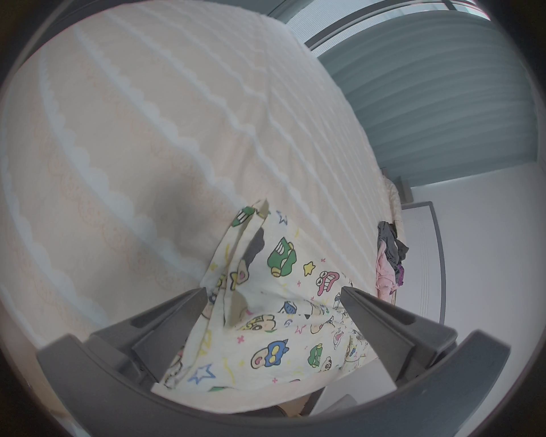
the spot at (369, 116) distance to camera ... 1.034 m
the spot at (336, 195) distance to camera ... 0.326 m
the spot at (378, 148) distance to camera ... 1.254 m
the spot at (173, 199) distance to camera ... 0.110 m
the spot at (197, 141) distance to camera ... 0.130 m
